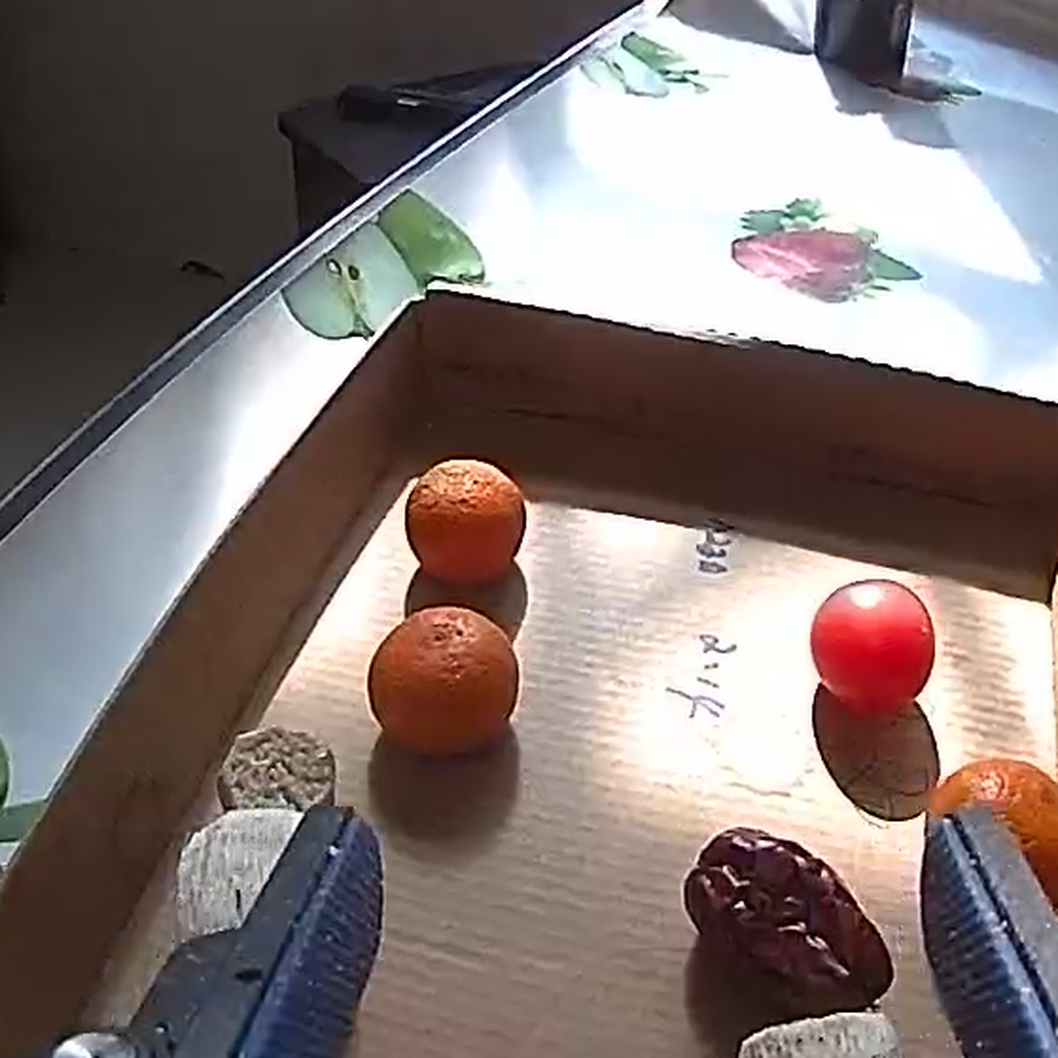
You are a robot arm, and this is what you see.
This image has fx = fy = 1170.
Q1. If you crop this photo a little at a time from the top edge, which of the red date or the red tomato at (873, 634) gets cut off first?
1) the red tomato
2) the red date
A1. 1

Q2. With the gripper at the image centre, which of its sides is more likely to bump the red date, left or right?
1) left
2) right
A2. 2

Q3. If the photo is revealed on screen with an upward wipe, which of the red date or the red tomato at (873, 634) shows up first?
1) the red tomato
2) the red date
A3. 2

